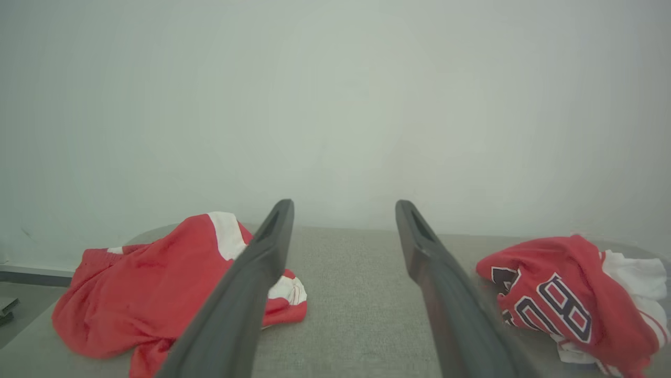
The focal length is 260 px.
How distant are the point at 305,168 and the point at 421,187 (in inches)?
11.45

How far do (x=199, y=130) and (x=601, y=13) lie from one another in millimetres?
910

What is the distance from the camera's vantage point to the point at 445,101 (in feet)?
1.828

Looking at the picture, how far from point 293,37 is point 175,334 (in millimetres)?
531

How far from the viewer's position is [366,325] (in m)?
0.269

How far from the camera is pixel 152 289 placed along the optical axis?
0.869 ft

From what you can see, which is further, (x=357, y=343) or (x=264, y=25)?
(x=264, y=25)

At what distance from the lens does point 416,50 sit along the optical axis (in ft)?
1.701

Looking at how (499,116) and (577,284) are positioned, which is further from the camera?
(499,116)

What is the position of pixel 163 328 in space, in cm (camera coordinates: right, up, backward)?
(-15.7, -11.8, -22.1)

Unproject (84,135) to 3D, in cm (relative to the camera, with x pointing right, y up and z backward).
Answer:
(-56.5, 14.1, -53.7)

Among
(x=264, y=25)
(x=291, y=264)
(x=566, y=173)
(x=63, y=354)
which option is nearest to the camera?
(x=63, y=354)

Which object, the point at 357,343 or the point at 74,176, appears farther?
the point at 74,176

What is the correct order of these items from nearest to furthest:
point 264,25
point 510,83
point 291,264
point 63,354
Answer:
1. point 63,354
2. point 291,264
3. point 264,25
4. point 510,83

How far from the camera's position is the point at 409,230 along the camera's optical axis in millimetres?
89

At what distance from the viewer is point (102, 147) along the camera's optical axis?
0.549m

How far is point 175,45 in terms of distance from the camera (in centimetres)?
49.2

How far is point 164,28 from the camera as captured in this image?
0.480m

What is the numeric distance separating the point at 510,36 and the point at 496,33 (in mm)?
33

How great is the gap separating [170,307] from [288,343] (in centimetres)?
12.0

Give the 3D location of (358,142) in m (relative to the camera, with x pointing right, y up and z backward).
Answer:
(0.052, 0.129, -0.580)

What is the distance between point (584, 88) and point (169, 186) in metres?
1.002

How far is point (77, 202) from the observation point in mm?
589
